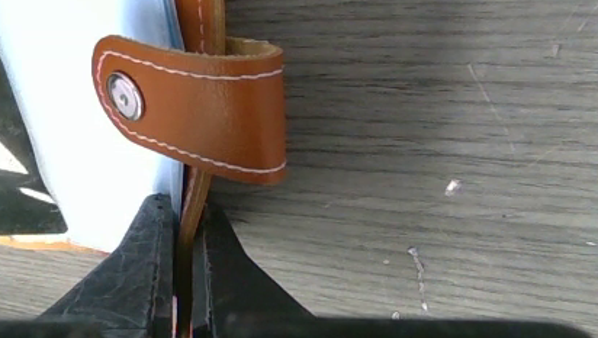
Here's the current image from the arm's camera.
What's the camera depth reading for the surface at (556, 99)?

116 millimeters

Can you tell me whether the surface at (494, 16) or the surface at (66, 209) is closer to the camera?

the surface at (494, 16)

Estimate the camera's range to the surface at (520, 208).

128 millimeters

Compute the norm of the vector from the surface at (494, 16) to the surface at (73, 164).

98 millimeters

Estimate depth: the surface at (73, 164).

147 millimeters

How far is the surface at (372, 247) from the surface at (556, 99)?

49 millimeters

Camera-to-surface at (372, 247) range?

142 millimeters

